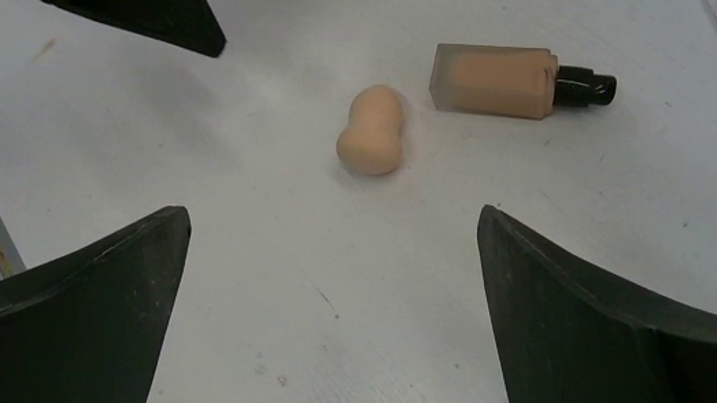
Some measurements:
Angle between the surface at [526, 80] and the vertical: 86 degrees
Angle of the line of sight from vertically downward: 23 degrees
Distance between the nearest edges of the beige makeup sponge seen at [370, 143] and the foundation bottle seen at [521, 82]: 1.8 cm
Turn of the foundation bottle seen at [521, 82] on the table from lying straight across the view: 15 degrees
